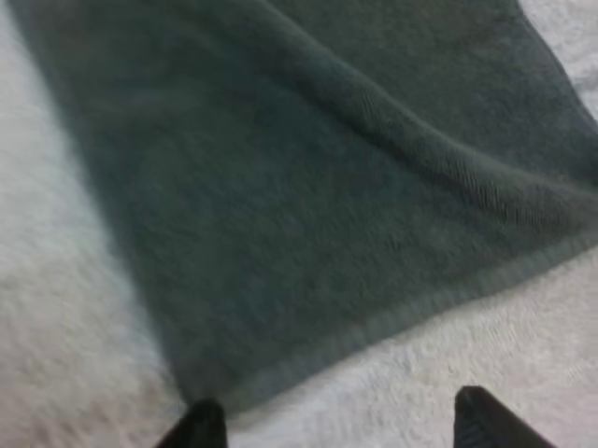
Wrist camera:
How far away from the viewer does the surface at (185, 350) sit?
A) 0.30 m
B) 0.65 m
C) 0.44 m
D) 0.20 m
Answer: D
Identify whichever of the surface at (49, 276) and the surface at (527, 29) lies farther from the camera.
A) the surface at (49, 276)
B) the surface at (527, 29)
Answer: B
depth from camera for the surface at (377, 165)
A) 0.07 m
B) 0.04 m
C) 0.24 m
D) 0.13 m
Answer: C
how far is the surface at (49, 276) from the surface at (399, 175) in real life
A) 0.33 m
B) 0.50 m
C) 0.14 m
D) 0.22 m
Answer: C
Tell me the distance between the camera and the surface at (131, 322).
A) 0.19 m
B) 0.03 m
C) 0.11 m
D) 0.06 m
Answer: A
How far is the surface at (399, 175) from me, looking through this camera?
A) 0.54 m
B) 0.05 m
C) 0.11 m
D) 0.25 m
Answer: D
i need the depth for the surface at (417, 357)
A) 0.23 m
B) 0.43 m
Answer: A
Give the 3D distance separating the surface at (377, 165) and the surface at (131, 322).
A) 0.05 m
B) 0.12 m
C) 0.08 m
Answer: B
